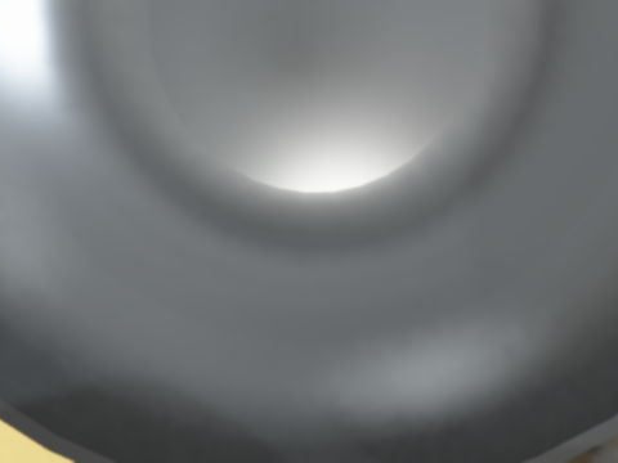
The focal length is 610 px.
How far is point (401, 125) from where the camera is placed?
116mm

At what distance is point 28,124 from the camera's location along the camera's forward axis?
10.6cm

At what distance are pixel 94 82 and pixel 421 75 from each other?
0.060 metres

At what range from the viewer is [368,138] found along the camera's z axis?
4.59 inches

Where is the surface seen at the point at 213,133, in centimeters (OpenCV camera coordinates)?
(-1.8, -1.9, 11.6)

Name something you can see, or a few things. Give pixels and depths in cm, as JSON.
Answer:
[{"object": "bowl", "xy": [303, 221], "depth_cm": 12.0}]

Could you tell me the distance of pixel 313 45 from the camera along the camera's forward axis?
112 mm

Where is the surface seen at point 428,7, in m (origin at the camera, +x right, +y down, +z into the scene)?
(0.021, -0.040, 0.111)

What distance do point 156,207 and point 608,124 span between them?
0.270 feet

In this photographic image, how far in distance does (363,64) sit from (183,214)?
0.144 feet

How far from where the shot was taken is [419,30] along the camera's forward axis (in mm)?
112

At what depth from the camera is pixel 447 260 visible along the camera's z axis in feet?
0.382

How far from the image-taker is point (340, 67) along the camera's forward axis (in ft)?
0.371

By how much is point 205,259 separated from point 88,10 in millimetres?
50

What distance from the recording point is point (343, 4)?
0.362 feet
